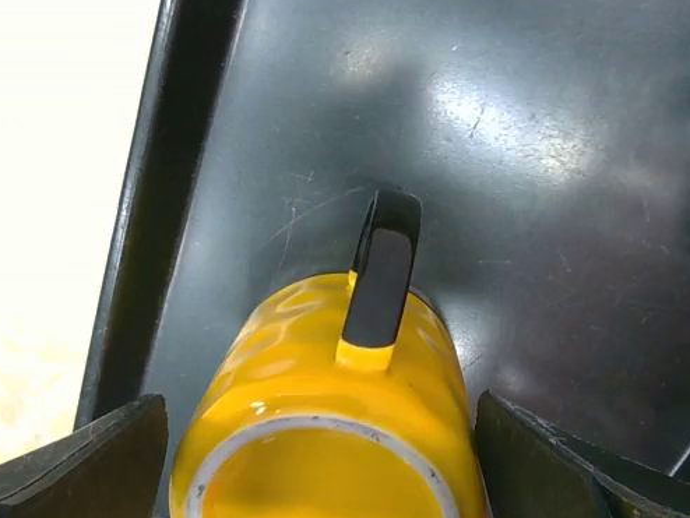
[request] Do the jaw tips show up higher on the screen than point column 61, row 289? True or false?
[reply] False
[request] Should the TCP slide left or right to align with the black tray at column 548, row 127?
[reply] right
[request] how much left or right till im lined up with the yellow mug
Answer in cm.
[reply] right 0.2
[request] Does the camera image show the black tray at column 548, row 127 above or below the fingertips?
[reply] Above
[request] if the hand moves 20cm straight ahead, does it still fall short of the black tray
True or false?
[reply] False
